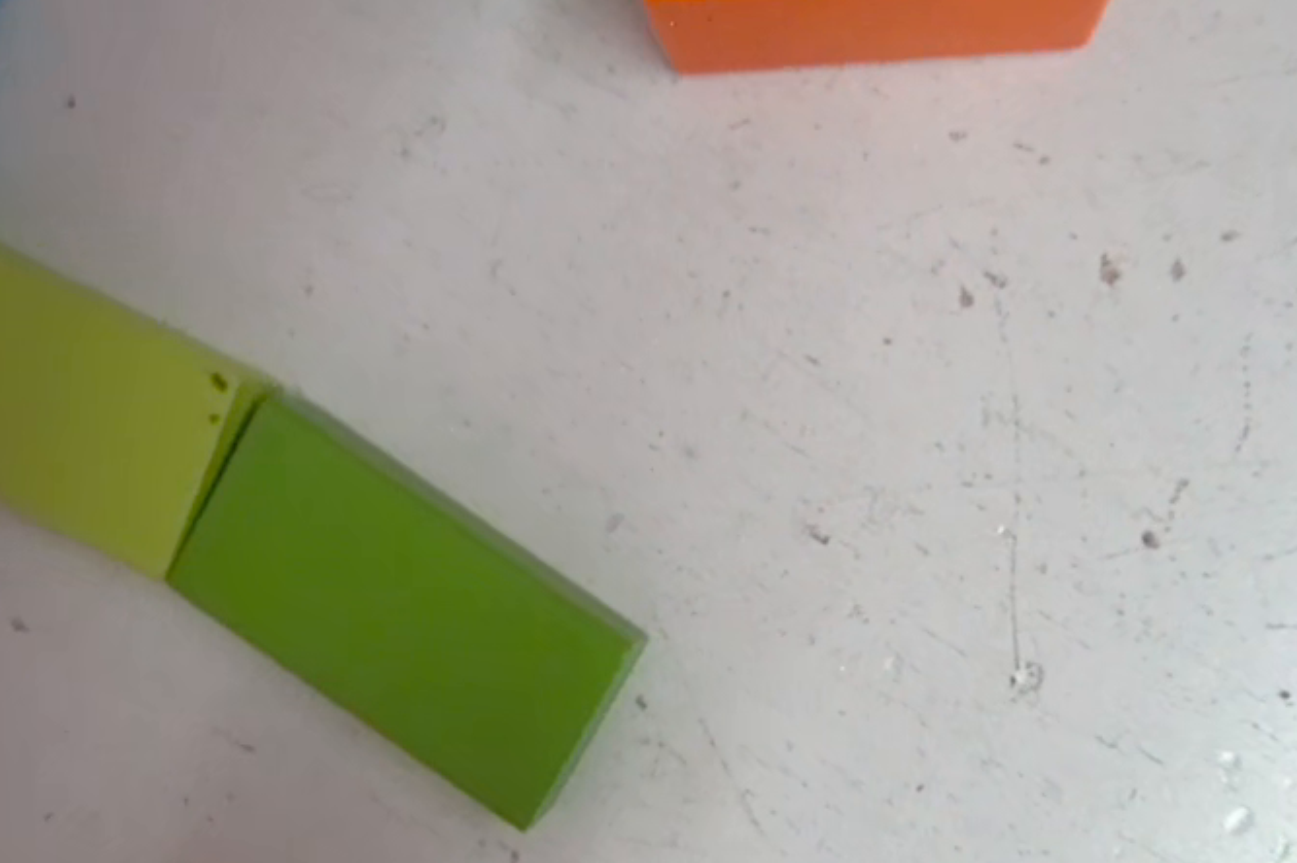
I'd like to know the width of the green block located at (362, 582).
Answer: The width across the green block located at (362, 582) works out to 31 millimeters.
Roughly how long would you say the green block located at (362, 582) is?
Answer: The estimate for the length of the green block located at (362, 582) is 61 millimeters.
